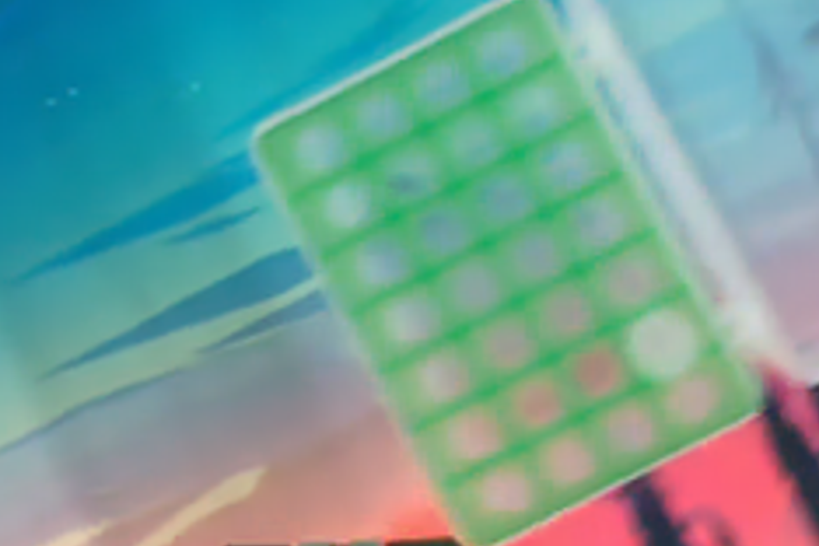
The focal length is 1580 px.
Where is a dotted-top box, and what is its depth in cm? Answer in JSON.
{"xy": [456, 187], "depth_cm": 40.7}
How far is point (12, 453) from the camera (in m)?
0.550
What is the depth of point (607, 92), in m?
0.406
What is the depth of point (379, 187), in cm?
40.9
